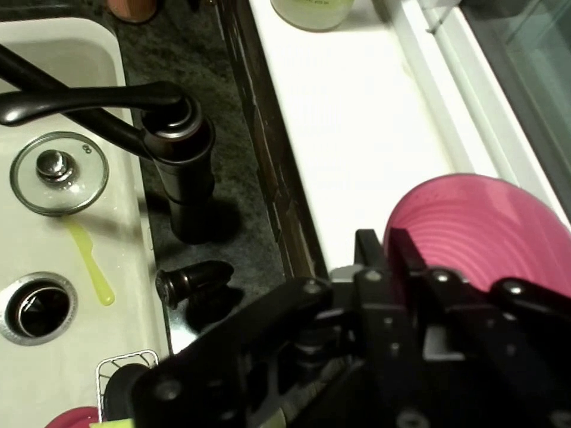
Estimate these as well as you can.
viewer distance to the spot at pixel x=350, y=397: 8 cm
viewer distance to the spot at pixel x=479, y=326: 10 cm
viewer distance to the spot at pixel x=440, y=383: 9 cm
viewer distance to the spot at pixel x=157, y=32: 64 cm
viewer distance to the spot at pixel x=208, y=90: 61 cm
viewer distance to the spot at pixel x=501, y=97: 26 cm
